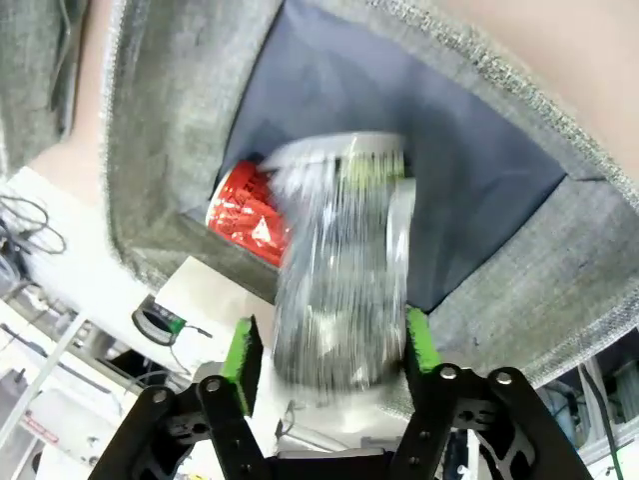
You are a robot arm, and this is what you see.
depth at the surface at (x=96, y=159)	0.283m.
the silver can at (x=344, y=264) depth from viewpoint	0.141m.
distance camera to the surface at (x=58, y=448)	0.718m.
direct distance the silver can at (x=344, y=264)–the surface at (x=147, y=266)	0.161m.
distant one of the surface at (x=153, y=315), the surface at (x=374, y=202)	The surface at (x=153, y=315).
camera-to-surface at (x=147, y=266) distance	0.236m.
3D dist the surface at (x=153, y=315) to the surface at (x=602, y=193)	0.551m.
